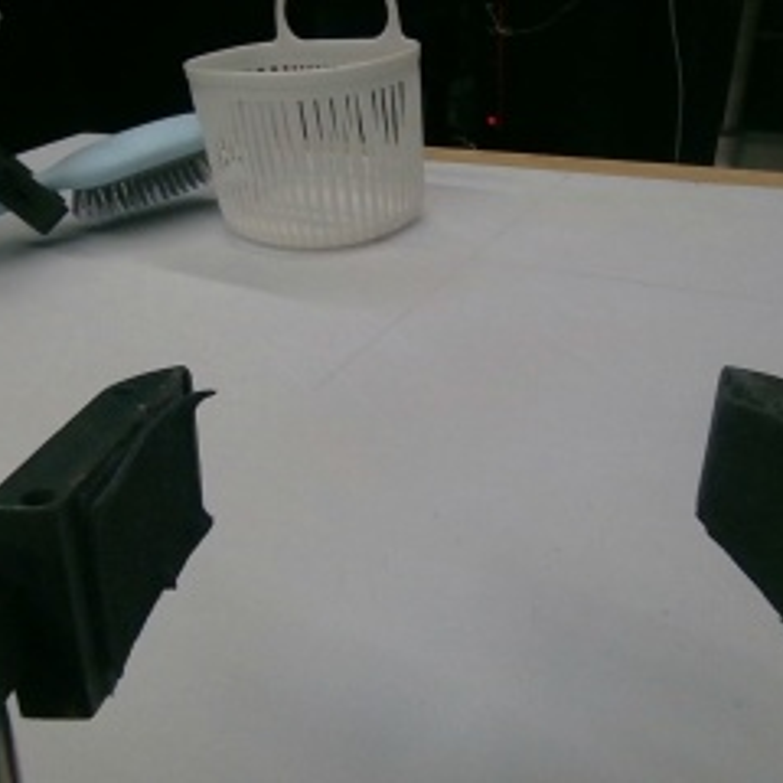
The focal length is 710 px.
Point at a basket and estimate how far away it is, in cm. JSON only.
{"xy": [311, 106], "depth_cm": 34.2}
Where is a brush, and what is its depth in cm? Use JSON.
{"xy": [138, 168], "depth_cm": 42.9}
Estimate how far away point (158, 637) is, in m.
0.18
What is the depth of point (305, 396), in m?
0.27
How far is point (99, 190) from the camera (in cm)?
43.7
